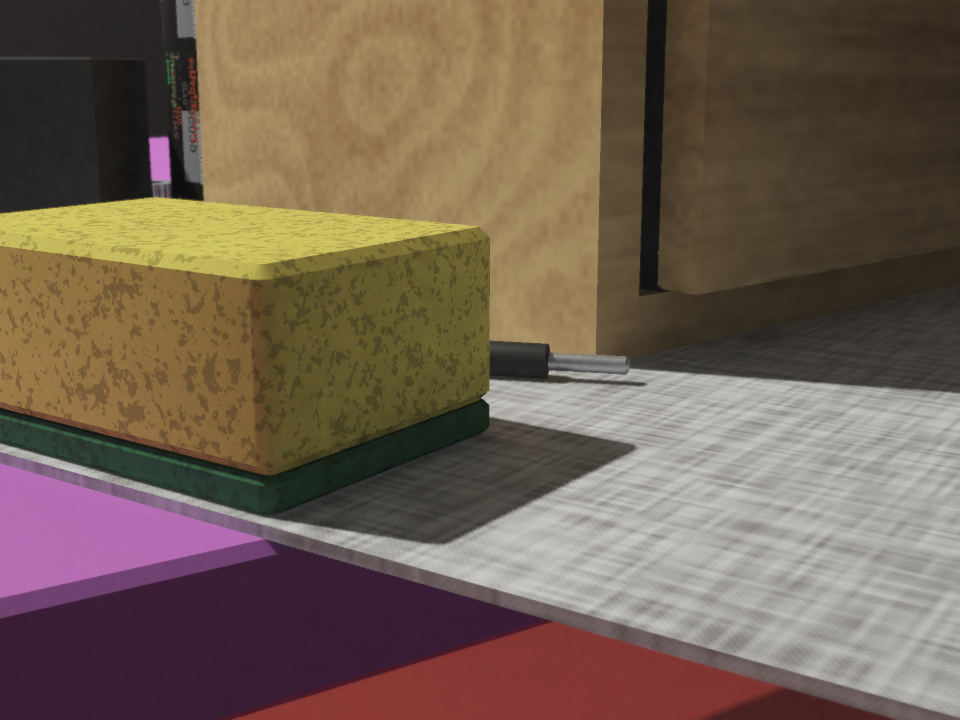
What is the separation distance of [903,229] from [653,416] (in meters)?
0.137

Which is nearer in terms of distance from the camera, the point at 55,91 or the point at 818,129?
the point at 818,129

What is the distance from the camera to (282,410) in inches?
7.50

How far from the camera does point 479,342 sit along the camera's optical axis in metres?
0.231

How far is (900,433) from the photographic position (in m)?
0.237

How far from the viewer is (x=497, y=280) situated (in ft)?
1.019

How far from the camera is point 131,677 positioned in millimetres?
180

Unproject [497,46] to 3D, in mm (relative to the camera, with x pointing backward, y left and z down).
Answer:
(-298, -4, -74)

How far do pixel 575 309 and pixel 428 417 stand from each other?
0.257 ft

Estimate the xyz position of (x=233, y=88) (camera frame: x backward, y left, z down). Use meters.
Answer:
(-0.388, 0.076, -0.083)

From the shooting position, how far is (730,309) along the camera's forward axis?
1.054ft

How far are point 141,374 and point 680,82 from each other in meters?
0.145

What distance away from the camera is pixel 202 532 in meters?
0.193

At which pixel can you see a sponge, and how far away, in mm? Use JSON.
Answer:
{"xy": [241, 344], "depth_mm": 188}

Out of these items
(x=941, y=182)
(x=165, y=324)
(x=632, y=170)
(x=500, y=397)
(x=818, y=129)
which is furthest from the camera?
(x=941, y=182)

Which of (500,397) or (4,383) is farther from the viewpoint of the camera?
(500,397)

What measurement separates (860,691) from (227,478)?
0.329 ft

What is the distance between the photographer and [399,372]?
0.213 m
